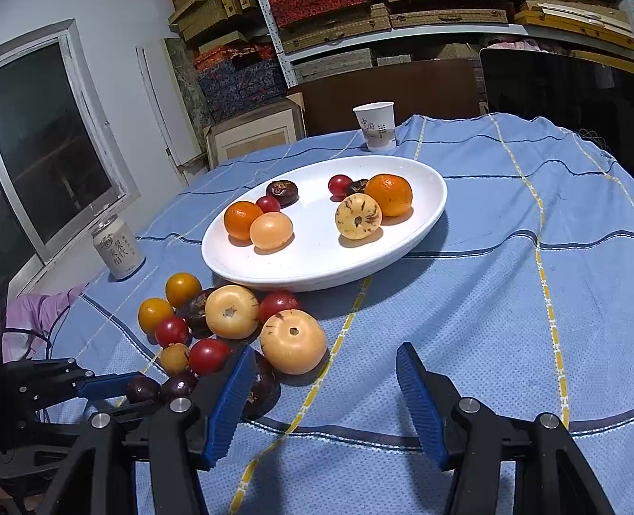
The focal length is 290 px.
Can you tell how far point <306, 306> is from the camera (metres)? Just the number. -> 0.225
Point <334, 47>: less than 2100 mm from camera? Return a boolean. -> true
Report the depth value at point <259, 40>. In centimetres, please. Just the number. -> 161.0
